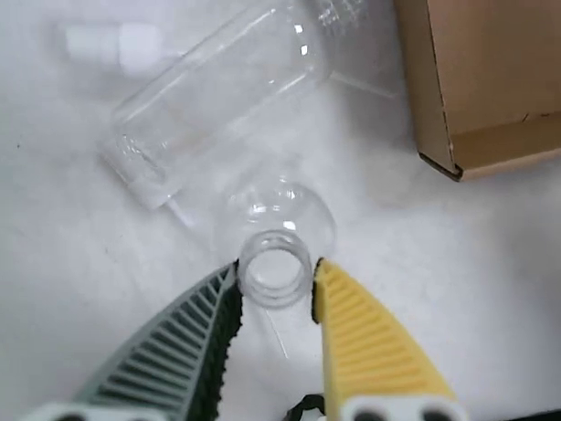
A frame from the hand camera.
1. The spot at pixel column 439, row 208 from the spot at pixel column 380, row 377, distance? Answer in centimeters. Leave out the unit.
14.2
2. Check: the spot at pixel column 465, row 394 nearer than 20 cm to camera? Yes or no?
No.
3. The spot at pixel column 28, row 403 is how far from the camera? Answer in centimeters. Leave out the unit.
25.4
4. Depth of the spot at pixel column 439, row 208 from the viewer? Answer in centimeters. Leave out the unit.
21.1
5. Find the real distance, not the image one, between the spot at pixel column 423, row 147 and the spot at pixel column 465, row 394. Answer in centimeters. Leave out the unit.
16.1
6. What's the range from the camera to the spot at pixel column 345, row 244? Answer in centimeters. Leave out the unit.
21.8
